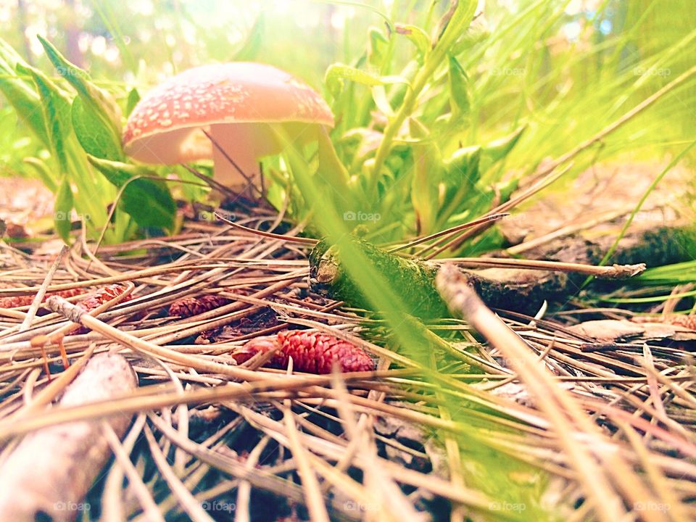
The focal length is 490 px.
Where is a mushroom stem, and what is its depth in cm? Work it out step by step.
Position in the image: (235, 157)
Edge pixels: (229, 125), (245, 195)
Size in pixels = sqrt((245 - 229)**2 + (195 - 125)**2) = 72 px
Actual size ~ 3.0 cm
Distance = focal length * actual size / size in pixels = 490 * 3.0 / 72 = 20.4 cm
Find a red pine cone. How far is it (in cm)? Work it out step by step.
Position in the image: (308, 351)
Edge pixels: (235, 350), (373, 362)
Size in pixels = sqrt((373 - 235)**2 + (362 - 350)**2) = 139 px
Actual size ~ 3.3 cm
Distance = focal length * actual size / size in pixels = 490 * 3.3 / 139 = 11.6 cm
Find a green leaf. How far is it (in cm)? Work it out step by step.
Position in the image: (90, 104)
Edge pixels: (40, 36), (124, 158)
Size in pixels = sqrt((124 - 40)**2 + (158 - 36)**2) = 148 px
Actual size ~ 5.5 cm
Distance = focal length * actual size / size in pixels = 490 * 5.5 / 148 = 18.2 cm
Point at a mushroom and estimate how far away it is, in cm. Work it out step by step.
Position in the image: (225, 119)
Edge pixels: (123, 133), (328, 106)
Size in pixels = sqrt((328 - 123)**2 + (133 - 106)**2) = 207 px
Actual size ~ 7.2 cm
Distance = focal length * actual size / size in pixels = 490 * 7.2 / 207 = 17.0 cm
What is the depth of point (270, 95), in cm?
16.7
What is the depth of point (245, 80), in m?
0.17
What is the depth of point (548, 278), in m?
0.16
